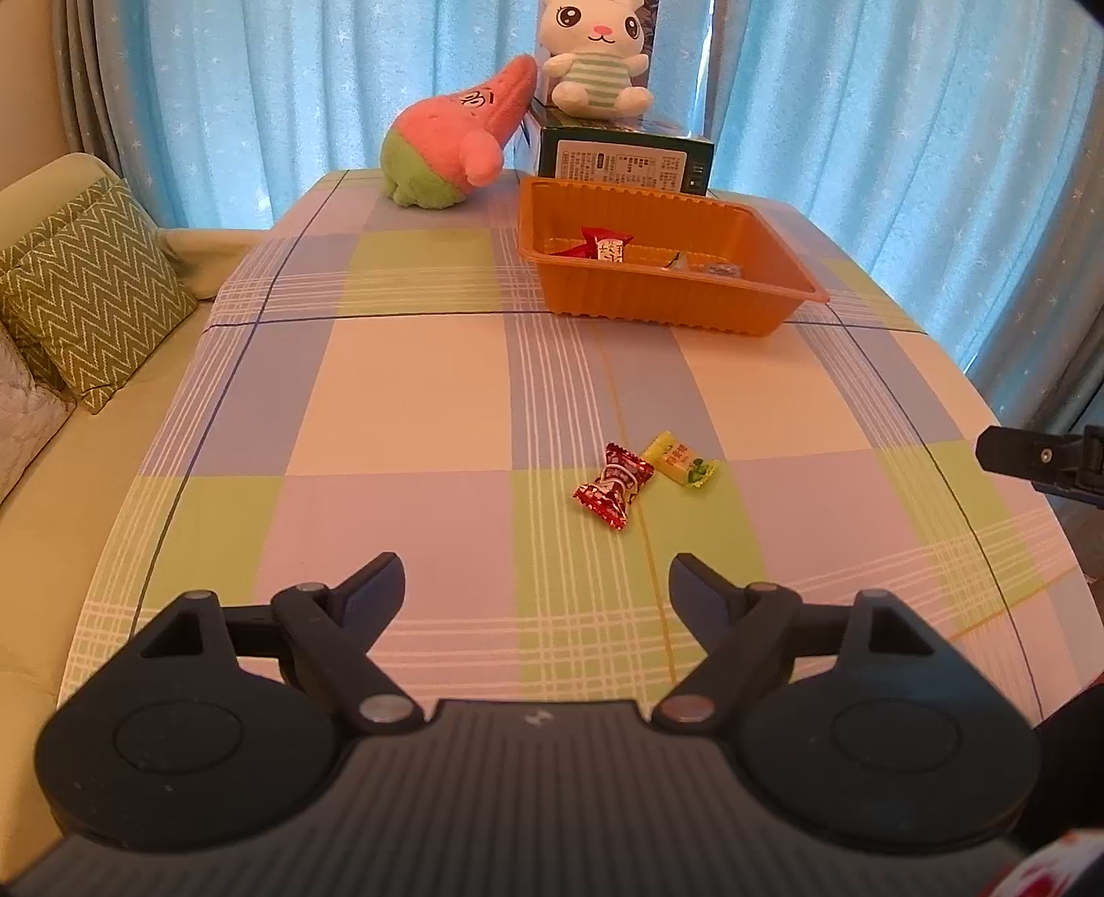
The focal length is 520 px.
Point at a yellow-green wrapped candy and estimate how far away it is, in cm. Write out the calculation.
Position in the image: (680, 460)
Opposite edges: (650, 443), (709, 480)
Span in pixels = sqrt((709 - 650)^2 + (480 - 443)^2) = 70 px
Physical span ≈ 4.6 cm
Distance from the camera = focal length * physical span / span in pixels = 520 * 4.6 / 70 = 34.2 cm
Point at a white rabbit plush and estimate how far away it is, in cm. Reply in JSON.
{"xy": [598, 51], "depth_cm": 44.1}
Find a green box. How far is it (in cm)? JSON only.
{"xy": [624, 159], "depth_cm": 50.6}
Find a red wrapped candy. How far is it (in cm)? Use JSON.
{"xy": [613, 486], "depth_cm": 29.6}
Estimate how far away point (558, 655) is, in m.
0.239
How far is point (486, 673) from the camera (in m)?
0.229
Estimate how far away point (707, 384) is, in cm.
39.2
